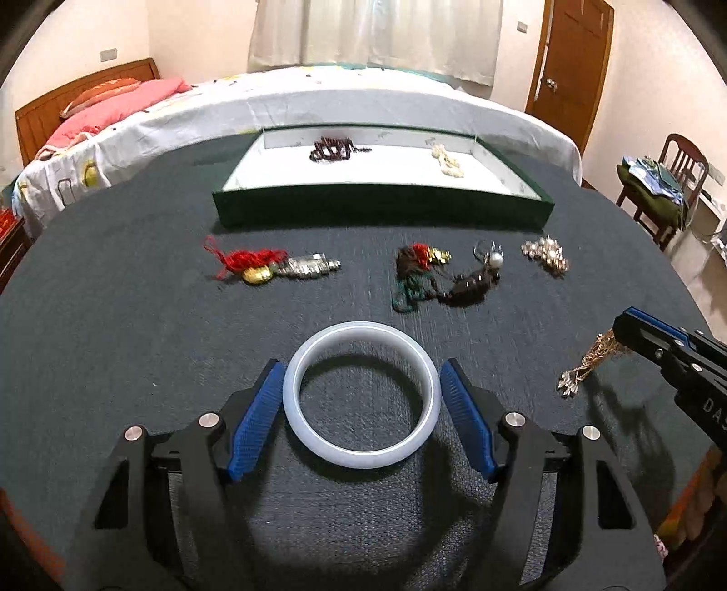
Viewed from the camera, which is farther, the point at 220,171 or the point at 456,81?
the point at 456,81

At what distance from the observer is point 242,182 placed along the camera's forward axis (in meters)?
0.267

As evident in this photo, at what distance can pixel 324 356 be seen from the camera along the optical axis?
14.7cm

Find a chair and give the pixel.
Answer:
(657, 203)

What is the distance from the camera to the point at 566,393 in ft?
0.431

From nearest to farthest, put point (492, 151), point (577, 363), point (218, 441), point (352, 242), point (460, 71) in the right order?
point (218, 441), point (577, 363), point (352, 242), point (492, 151), point (460, 71)

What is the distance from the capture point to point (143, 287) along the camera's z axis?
0.169 metres

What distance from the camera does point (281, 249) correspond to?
20.3 cm

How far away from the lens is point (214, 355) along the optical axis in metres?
0.140

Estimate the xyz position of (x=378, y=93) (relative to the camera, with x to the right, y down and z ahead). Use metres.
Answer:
(0.030, -0.411, 0.471)

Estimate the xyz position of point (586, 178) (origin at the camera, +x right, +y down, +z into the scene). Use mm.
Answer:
(2146, -1104, 1889)

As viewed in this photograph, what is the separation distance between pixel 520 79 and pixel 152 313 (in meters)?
2.453

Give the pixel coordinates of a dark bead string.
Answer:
[334, 148]

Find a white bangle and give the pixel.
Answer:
(361,348)

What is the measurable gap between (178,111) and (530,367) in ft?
2.554

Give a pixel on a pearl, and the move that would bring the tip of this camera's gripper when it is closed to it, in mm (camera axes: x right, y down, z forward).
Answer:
(496,261), offset (100, -59, 64)

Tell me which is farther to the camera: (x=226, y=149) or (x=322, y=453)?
(x=226, y=149)

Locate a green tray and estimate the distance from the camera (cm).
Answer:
(382, 212), 22.9 cm

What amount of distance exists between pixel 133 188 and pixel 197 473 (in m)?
0.435

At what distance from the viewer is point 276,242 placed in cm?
20.9

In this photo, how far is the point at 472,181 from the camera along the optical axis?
12.32 inches

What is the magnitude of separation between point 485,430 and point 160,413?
0.153m
